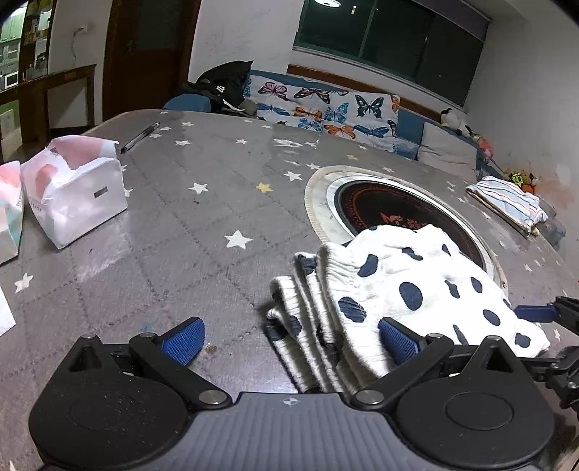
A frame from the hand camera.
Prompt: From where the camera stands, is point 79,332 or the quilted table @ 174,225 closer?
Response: Point 79,332.

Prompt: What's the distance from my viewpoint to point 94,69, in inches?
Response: 58.8 inches.

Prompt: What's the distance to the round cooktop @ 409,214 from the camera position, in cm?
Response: 36.6 centimetres.

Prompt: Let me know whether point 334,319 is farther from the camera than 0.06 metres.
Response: Yep.

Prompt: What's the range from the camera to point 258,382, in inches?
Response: 5.7 inches.

